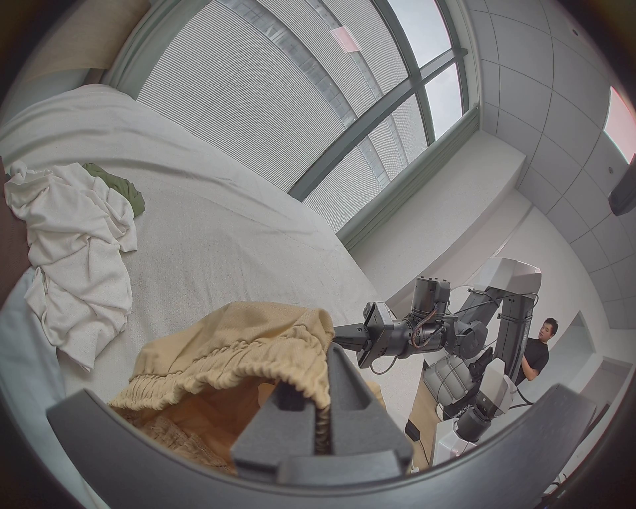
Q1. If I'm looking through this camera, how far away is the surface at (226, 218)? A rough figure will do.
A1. About 43 cm

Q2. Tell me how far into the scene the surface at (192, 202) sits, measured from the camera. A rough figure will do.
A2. About 36 cm

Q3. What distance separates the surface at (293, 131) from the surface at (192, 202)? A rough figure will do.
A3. About 106 cm

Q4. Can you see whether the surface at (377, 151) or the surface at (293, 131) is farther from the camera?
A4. The surface at (377, 151)

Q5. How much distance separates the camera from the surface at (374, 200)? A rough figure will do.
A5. About 178 cm

